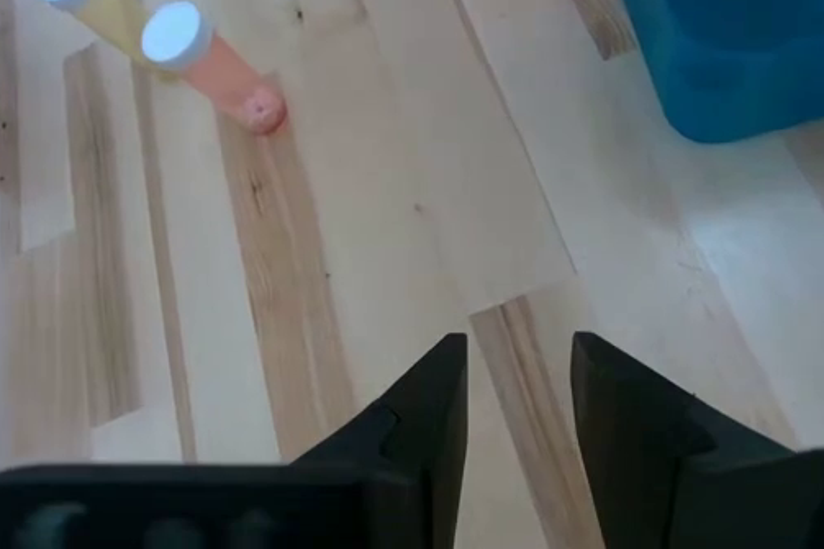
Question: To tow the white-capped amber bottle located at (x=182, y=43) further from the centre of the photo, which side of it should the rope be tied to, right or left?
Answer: left

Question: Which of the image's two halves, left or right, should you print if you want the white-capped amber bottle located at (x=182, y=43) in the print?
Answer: left

